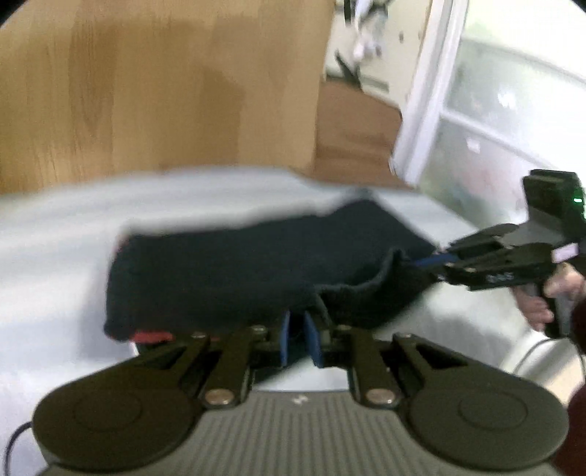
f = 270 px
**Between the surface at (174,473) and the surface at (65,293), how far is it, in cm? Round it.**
27 centimetres

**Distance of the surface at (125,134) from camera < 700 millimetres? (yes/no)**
yes

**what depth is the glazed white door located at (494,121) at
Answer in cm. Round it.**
55 centimetres

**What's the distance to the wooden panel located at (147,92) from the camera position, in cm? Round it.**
39 centimetres

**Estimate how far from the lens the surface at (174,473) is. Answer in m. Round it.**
0.03 metres

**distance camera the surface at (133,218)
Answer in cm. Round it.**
33 centimetres

